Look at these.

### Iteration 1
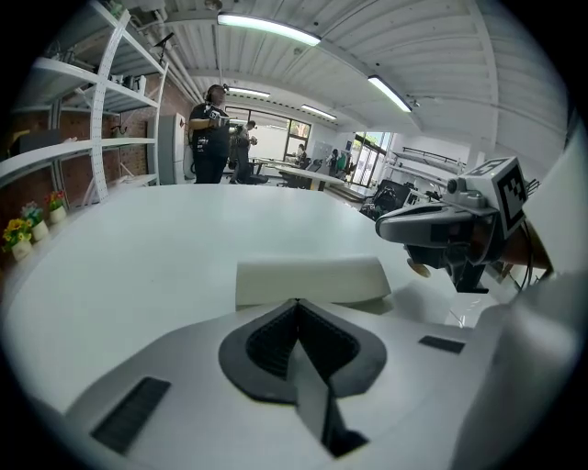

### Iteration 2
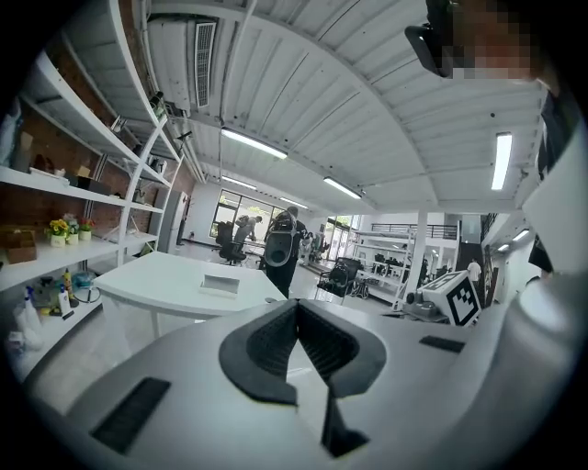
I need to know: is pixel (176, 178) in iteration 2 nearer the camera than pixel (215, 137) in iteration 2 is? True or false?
False

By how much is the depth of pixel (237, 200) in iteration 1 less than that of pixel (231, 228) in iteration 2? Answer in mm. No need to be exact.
2751

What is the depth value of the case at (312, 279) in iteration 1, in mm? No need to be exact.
133

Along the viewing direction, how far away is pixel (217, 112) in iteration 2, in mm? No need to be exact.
1813

